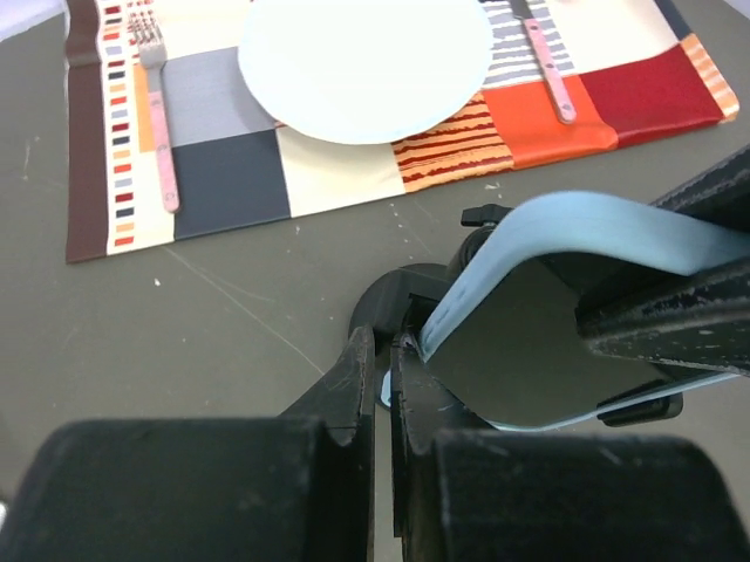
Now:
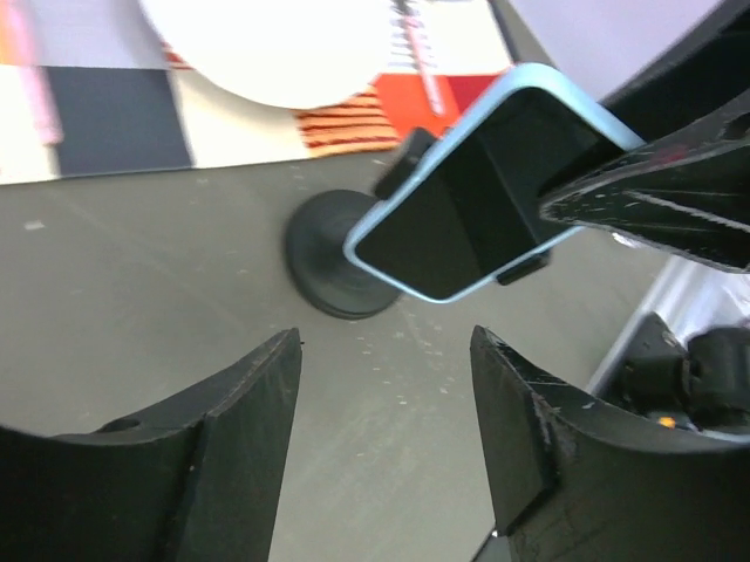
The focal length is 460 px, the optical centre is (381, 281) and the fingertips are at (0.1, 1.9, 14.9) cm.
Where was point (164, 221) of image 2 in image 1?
[260, 271]
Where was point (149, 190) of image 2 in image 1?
[249, 242]
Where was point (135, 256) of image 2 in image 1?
[233, 306]
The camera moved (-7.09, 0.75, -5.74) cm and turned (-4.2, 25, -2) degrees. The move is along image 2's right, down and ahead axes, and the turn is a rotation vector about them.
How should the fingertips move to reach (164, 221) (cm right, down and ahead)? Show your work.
Match in image 1: (260, 271)
Lens distortion: small
Without the rotation = (260, 271) rotated by (4.2, -25, 2) degrees = (-2, 220)
Parallax in x = -2 − 164 = -166 px
Pixels from centre = -2 − 381 = -383 px
Depth = (focal length × move right − pixels from centre × move ahead) / parallax = (460 × (-7.09) − (-383) × (-5.74)) / (-166) = (-3261.4 − 2198.42) / (-166) = -5459.82 / (-166) = 32.9 cm
Right of the camera = (x − centre x) × depth / focal length = (164 − 381) × 32.9 / 460 = -15.5 cm
Down from the camera = (y − centre y) × depth / focal length = (221 − 281) × 32.9 / 460 = -4.3 cm
From the fingertips = (right, down, depth) − fingertips = (-15.5, -4.3, 32.9) − (0.1, 1.9, 14.9) = (-15.6, -6.2, 18.0) cm
Is that point where the fingertips would close? no
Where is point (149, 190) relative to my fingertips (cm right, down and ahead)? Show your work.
Match in image 1: (249, 242)
Lens distortion: small
Without the rotation = (249, 242) rotated by (4.2, -25, 2) degrees = (-20, 181)
Parallax in x = -20 − 149 = -169 px
Pixels from centre = -20 − 381 = -401 px
Depth = (focal length × move right − pixels from centre × move ahead) / parallax = (460 × (-7.09) − (-401) × (-5.74)) / (-169) = (-3261.4 − 2301.74) / (-169) = -5563.14 / (-169) = 32.9 cm
Right of the camera ≈ -16.8 cm
Down from the camera ≈ -6.6 cm
From the fingertips = (right, down, depth) − fingertips = (-16.8, -6.6, 32.9) − (0.1, 1.9, 14.9) = (-16.9, -8.5, 18.0) cm
Is that point where the fingertips would close? no
